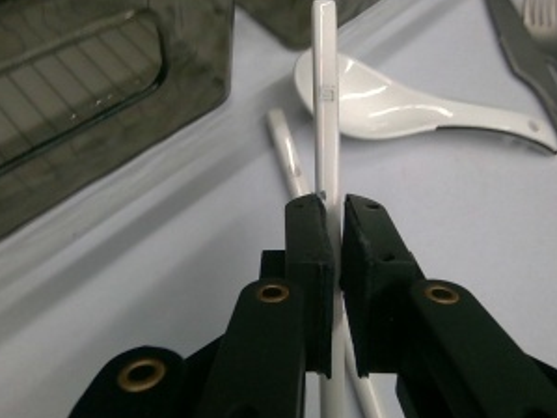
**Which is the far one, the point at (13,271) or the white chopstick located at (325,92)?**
point at (13,271)

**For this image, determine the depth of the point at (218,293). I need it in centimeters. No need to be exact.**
15

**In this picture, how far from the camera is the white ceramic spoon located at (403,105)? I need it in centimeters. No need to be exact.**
18

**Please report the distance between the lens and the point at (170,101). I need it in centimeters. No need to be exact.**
16

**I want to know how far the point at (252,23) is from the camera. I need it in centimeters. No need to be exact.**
21

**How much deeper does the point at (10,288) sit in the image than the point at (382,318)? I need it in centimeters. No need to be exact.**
7

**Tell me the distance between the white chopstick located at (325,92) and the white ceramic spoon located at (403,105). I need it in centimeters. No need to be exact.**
9

